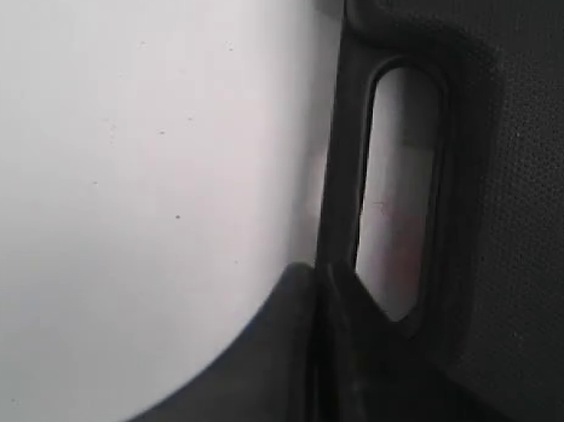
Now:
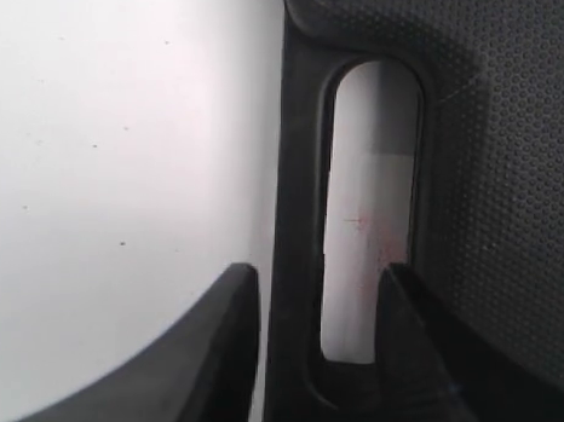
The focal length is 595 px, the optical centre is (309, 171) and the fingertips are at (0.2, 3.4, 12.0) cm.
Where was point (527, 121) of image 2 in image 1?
[531, 102]
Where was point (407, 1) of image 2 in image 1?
[445, 7]
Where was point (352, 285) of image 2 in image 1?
[377, 256]
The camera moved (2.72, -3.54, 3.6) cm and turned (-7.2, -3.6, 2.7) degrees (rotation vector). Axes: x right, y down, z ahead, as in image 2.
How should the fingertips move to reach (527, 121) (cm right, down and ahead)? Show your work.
Match in image 1: (531, 102)
Lens distortion: small
Without the rotation = (531, 102) rotated by (7.2, 3.6, -2.7) degrees = (575, 10)
Disparity in y = 10 − 121 = -111 px
Pixels from centre = 10 − 171 = -161 px
Depth = (focal length × move down − pixels from centre × move ahead) / disparity = (595 × (-3.54) − (-161) × 3.6) / (-111) = (-2106.3 − (-579.6)) / (-111) = -1526.7 / (-111) = 13.8 cm
Right of the camera = (x − centre x) × depth / focal length = (527 − 309) × 13.8 / 595 = 5.1 cm
Down from the camera = (y − centre y) × depth / focal length = (121 − 171) × 13.8 / 595 = -1.2 cm
From the fingertips = (right, down, depth) − fingertips = (5.1, -1.2, 13.8) − (0.2, 3.4, 12.0) = (4.9, -4.6, 1.8) cm
Is that point where the fingertips would close? no
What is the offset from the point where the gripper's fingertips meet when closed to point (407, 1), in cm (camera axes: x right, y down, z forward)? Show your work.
Match in image 1: (445, 7)
Lens distortion: small
Without the rotation = (445, 7) rotated by (7.2, 3.6, -2.7) degrees = (482, -88)
Disparity in y = -88 − 1 = -89 px
Pixels from centre = -88 − 171 = -259 px
Depth = (focal length × move down − pixels from centre × move ahead) / disparity = (595 × (-3.54) − (-259) × 3.6) / (-89) = (-2106.3 − (-932.4)) / (-89) = -1173.9 / (-89) = 13.2 cm
Right of the camera = (x − centre x) × depth / focal length = (407 − 309) × 13.2 / 595 = 2.2 cm
Down from the camera = (y − centre y) × depth / focal length = (1 − 171) × 13.2 / 595 = -3.8 cm
From the fingertips = (right, down, depth) − fingertips = (2.2, -3.8, 13.2) − (0.2, 3.4, 12.0) = (2.0, -7.2, 1.2) cm
Is that point where the fingertips would close? no
